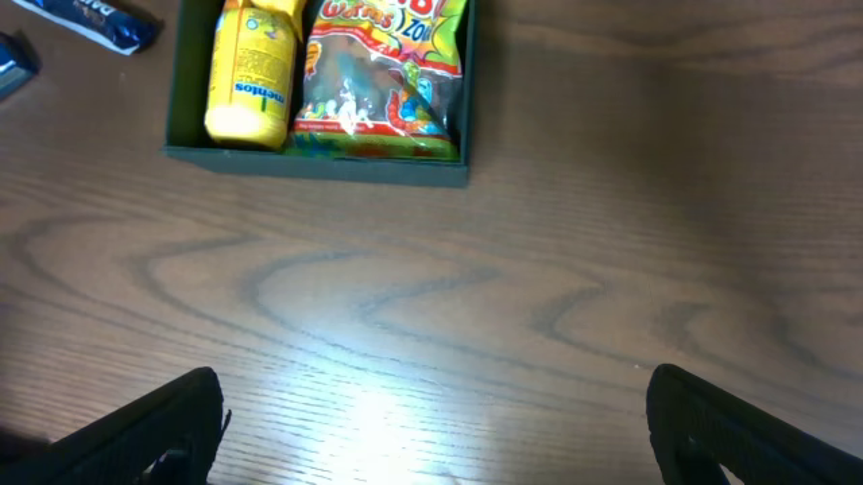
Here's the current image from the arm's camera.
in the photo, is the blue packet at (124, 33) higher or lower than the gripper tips higher
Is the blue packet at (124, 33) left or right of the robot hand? left
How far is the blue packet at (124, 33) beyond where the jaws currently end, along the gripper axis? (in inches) 12.1
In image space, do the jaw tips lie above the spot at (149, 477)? yes
